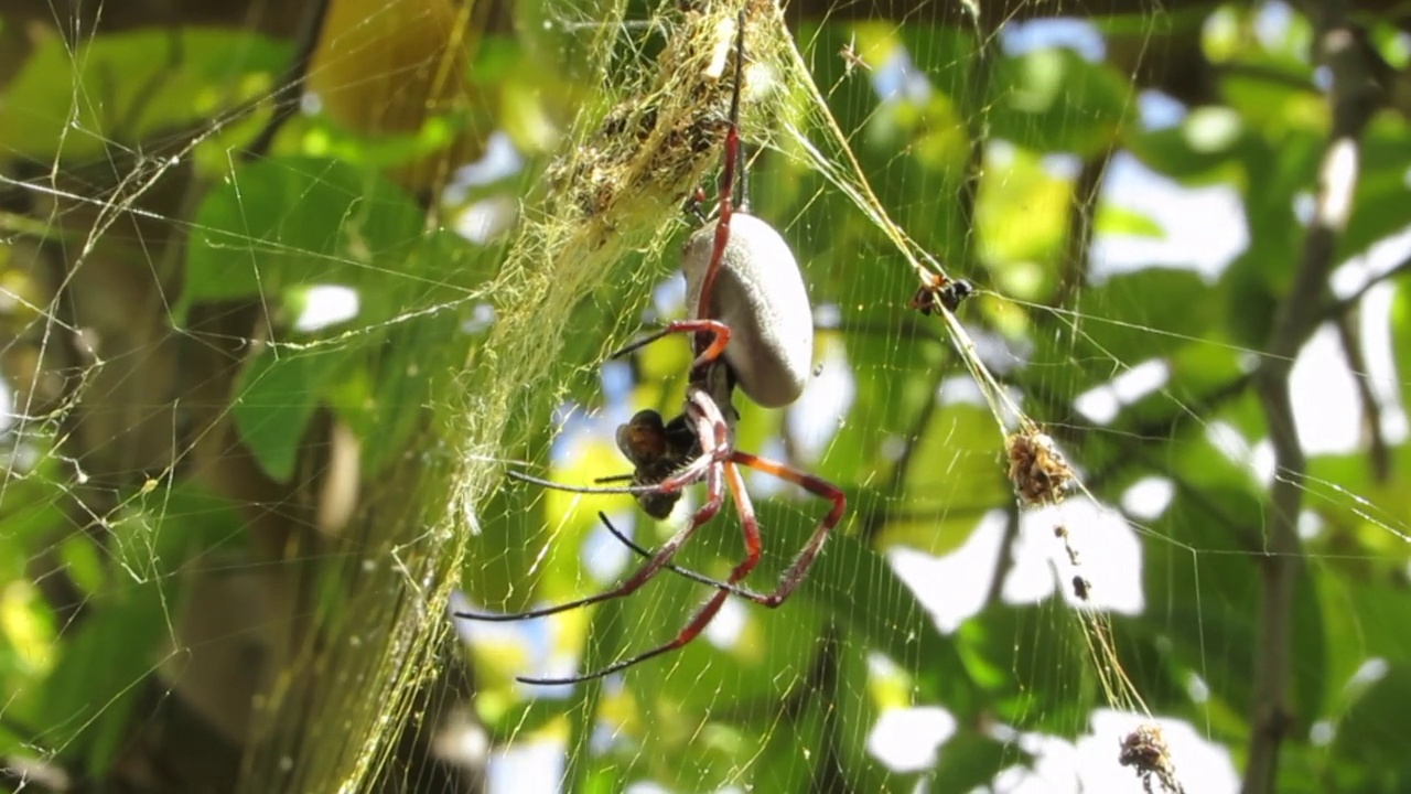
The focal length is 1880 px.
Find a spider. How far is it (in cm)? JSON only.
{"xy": [699, 441], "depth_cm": 20.1}
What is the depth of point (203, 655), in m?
0.296
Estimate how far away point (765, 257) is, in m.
0.191
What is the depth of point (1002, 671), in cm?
24.7
